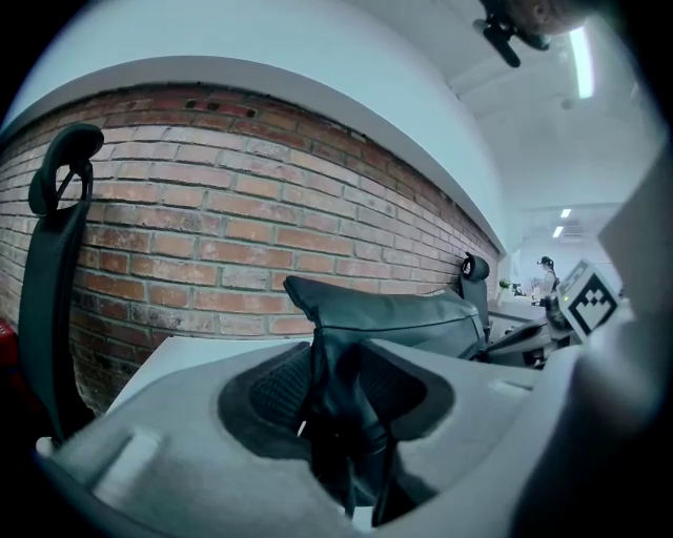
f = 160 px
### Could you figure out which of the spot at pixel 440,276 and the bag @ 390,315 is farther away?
spot at pixel 440,276

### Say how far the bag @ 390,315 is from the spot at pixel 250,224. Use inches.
15

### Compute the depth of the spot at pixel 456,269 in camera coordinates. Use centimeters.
89

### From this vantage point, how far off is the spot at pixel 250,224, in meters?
0.35

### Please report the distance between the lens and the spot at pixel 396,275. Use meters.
0.60

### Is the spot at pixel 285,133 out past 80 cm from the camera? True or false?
false

